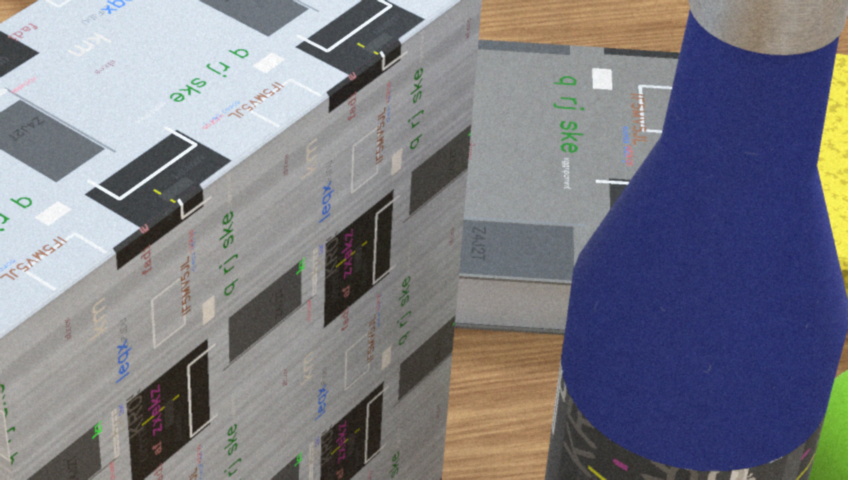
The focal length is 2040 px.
depth of the spot at pixel 347,255 = 436 mm
lens-to-spot at pixel 635,351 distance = 421 mm
viewer distance to the spot at pixel 453,427 = 595 mm
true distance the spot at pixel 442,248 to the spot at pixel 453,427 = 134 mm
the spot at pixel 715,312 z distance from camera = 411 mm
the spot at pixel 755,267 range from camera = 408 mm
sensor-to-spot at pixel 248,441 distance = 437 mm
the spot at pixel 635,351 to the spot at pixel 248,441 straight line = 85 mm
